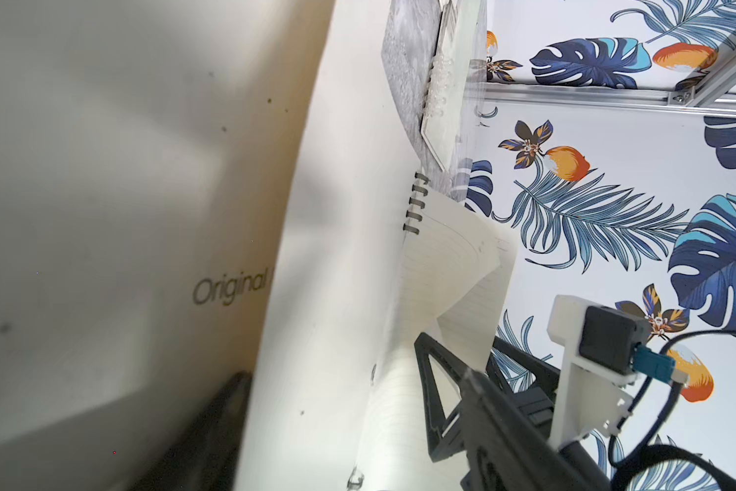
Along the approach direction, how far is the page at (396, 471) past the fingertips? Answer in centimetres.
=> 8 cm
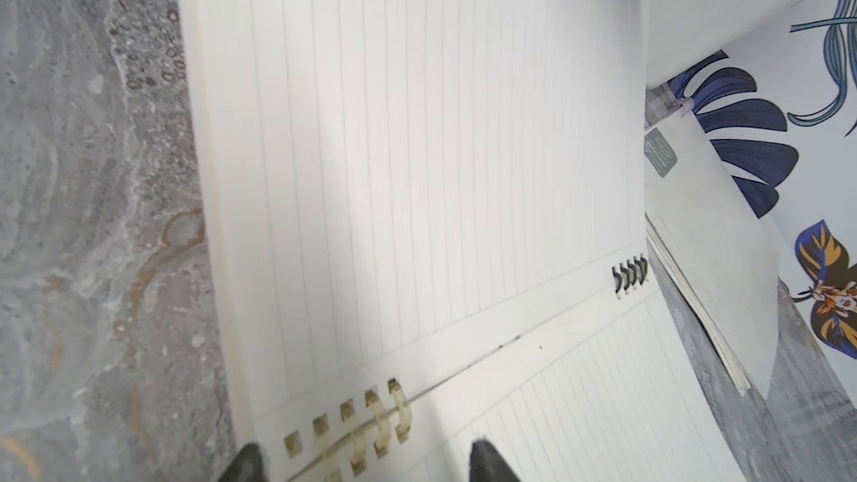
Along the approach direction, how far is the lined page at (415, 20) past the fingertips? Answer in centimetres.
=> 8 cm
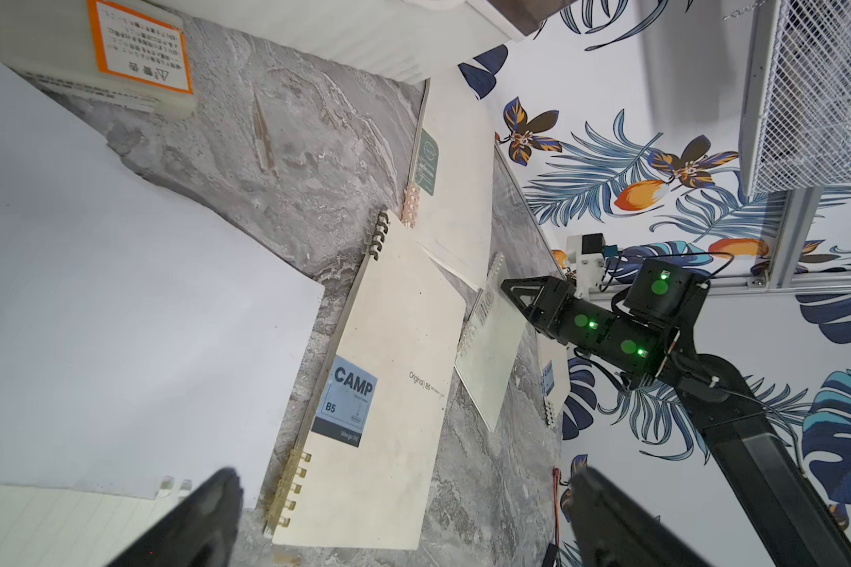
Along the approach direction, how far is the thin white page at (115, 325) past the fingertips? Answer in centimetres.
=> 9 cm
